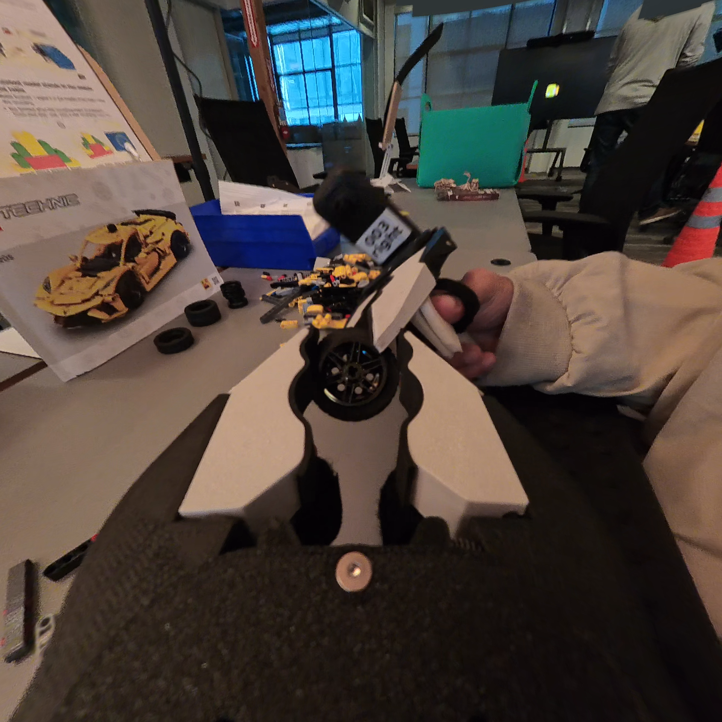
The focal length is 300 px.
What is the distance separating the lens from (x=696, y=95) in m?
0.803

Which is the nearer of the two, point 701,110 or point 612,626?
point 612,626

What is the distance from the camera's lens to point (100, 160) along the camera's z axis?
0.400m

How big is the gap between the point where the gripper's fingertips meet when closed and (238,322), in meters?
0.329

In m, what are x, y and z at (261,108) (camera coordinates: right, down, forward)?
(-0.466, -1.187, 1.424)

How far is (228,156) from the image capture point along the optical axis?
1219 millimetres

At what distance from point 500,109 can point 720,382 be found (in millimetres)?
1321

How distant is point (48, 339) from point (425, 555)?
436 millimetres

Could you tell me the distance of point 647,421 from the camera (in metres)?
0.236

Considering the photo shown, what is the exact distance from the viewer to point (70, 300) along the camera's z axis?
13.00 inches

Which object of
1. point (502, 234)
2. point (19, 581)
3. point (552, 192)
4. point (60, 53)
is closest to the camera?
point (19, 581)

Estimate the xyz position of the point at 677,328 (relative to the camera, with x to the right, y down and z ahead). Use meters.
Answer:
(0.236, -0.024, 0.226)

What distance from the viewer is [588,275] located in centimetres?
24.8

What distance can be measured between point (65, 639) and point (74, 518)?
240 mm

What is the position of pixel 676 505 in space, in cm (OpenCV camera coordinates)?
(19.9, 9.1, 19.1)

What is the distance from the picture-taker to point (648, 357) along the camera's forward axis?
231mm

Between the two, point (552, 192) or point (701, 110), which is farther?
point (552, 192)

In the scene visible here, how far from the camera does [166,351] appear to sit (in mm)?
372

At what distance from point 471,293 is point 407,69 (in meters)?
1.584

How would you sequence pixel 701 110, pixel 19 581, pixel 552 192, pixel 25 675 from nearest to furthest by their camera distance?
pixel 25 675, pixel 19 581, pixel 701 110, pixel 552 192

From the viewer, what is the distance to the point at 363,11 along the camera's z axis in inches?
195.80

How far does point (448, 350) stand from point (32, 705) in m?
0.173

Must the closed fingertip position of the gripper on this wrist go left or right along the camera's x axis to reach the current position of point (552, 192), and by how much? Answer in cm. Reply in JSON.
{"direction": "right", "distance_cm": 79.1}

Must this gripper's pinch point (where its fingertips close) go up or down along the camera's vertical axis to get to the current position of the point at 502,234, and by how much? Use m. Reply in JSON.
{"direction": "up", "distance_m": 0.276}

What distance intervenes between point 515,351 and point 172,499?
240 millimetres

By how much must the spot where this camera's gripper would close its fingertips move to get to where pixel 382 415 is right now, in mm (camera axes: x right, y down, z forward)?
(20, 64, 122)

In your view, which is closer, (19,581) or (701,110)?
(19,581)
